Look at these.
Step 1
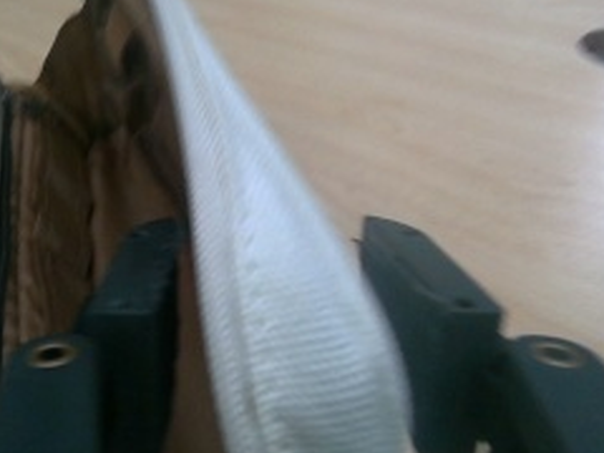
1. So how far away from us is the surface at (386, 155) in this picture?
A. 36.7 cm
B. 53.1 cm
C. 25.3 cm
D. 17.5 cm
C
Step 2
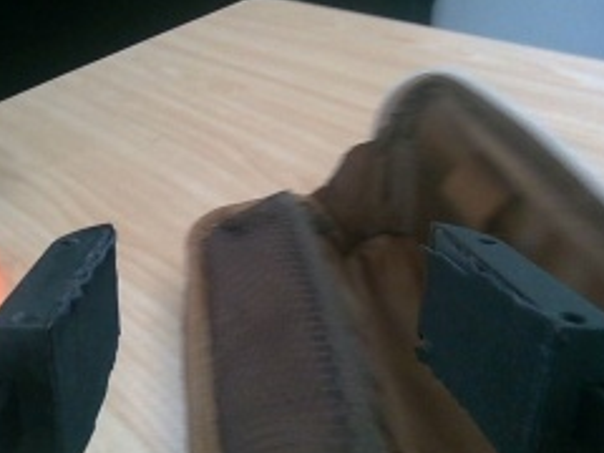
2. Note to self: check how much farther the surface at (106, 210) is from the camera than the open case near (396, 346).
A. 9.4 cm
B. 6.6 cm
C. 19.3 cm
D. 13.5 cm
A
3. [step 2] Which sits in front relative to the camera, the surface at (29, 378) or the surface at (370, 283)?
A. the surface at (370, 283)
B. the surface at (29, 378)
B
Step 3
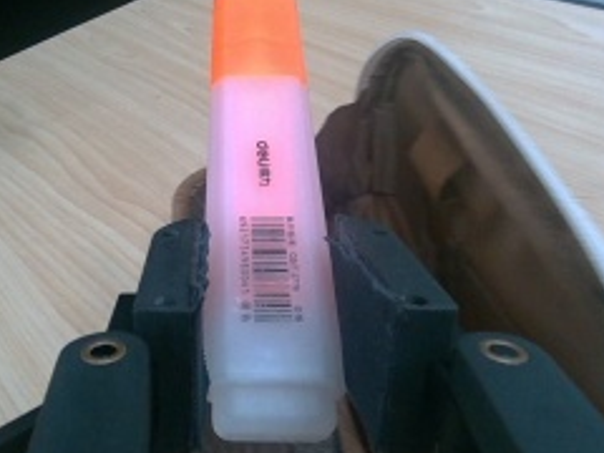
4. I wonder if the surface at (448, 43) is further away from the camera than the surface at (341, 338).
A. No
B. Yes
B
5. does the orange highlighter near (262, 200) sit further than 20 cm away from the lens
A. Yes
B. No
B
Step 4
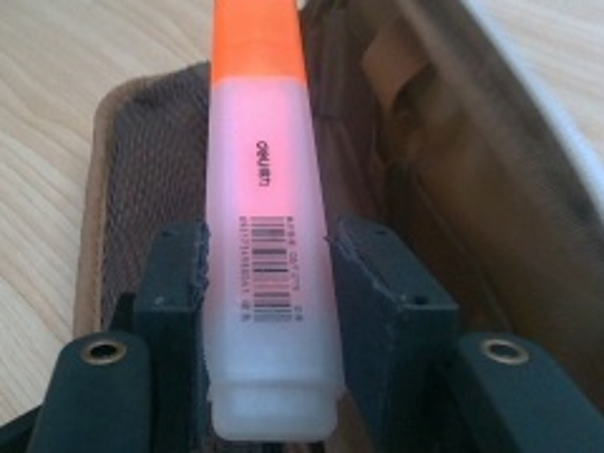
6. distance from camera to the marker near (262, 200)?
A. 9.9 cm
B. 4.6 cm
A
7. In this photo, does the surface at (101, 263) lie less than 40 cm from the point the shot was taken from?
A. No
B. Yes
B
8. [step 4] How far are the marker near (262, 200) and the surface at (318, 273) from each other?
1.7 cm
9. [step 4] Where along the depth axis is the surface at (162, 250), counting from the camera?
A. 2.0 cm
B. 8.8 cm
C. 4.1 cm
B
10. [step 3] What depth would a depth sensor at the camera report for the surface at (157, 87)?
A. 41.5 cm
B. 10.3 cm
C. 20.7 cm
A
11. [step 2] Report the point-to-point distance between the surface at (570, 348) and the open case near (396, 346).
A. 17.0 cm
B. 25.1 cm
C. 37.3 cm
A
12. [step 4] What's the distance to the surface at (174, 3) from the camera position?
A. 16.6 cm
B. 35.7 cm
B
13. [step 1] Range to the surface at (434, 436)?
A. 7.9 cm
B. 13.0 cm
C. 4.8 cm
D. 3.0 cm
A
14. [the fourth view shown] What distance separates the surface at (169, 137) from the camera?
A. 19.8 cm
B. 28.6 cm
A
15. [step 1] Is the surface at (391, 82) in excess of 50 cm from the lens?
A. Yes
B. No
B
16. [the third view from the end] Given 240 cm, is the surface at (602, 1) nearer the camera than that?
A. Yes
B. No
A
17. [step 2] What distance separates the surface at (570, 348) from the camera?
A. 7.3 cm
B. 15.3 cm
A
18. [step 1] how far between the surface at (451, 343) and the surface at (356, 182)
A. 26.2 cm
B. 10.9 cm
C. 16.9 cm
C
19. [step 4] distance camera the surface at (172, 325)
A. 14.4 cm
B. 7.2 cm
B
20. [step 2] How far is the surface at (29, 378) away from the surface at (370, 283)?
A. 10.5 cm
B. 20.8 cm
B
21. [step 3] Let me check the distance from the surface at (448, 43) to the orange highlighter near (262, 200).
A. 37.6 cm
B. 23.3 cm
A
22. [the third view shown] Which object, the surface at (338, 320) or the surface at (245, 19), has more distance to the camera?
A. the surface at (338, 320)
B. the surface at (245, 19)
B
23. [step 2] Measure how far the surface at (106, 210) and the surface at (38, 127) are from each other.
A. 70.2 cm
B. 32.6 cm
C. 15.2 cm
C
